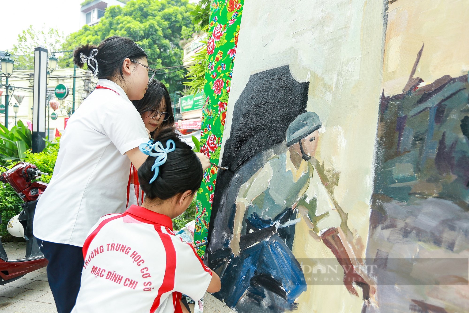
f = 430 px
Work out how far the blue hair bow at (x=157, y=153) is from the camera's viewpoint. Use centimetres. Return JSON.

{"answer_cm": 118.6}

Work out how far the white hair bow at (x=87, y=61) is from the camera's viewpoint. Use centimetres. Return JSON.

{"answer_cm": 147.5}

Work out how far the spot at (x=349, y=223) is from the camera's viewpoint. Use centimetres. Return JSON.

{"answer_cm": 107.1}

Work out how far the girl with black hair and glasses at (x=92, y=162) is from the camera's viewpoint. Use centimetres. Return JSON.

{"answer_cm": 136.6}

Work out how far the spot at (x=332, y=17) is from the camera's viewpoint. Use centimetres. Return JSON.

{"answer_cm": 117.4}

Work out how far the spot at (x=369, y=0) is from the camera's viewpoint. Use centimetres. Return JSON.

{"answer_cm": 107.7}

